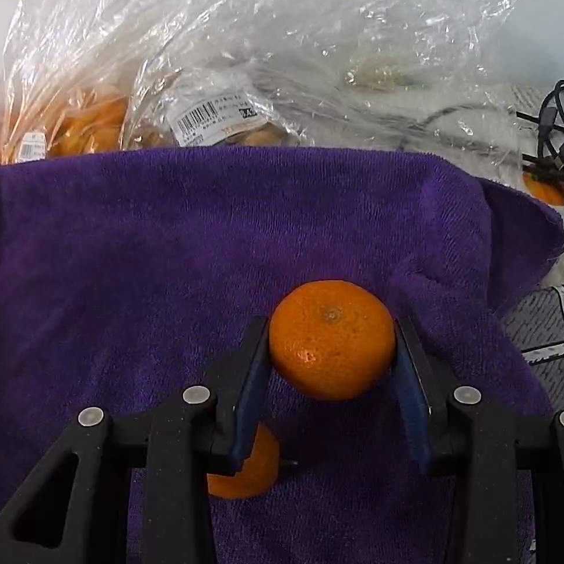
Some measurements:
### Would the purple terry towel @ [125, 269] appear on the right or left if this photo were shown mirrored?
Right

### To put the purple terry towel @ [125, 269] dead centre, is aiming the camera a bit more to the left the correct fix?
Yes

